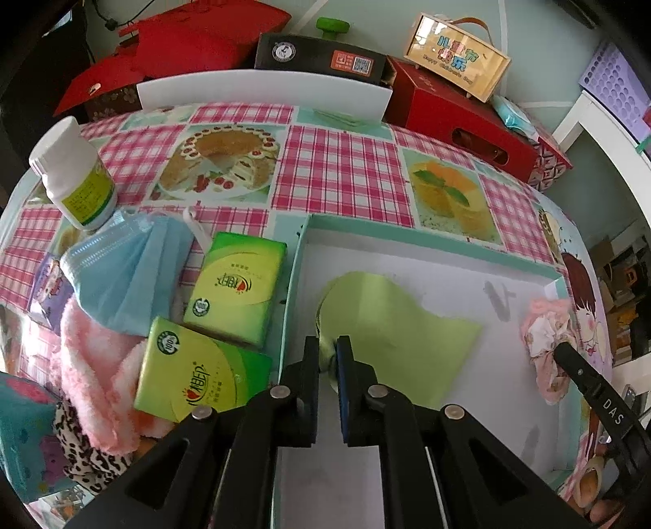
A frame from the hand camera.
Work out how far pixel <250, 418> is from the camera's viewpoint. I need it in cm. Pixel <250, 418> sits about 6 centimetres away.
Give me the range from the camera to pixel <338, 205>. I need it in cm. It's about 20 centimetres away.
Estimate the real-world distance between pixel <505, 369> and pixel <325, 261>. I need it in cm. Close to 18 centimetres.
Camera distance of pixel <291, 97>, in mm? Approximately 278 millimetres.
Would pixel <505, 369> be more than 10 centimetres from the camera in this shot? Yep
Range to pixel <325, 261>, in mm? Somewhere near 171 millimetres.
